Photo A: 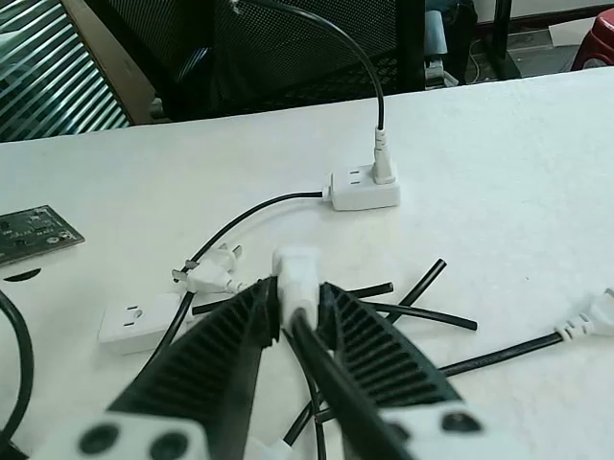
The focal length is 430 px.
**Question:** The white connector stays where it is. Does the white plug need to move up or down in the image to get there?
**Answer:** up

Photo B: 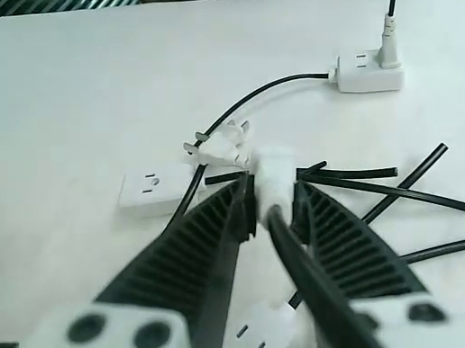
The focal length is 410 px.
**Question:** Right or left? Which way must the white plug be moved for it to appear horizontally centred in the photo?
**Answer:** right

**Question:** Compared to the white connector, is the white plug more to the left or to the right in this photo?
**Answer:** left

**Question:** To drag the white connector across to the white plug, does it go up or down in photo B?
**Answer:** down

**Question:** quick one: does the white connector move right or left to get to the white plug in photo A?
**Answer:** left

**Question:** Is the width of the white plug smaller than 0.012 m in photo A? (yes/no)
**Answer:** no

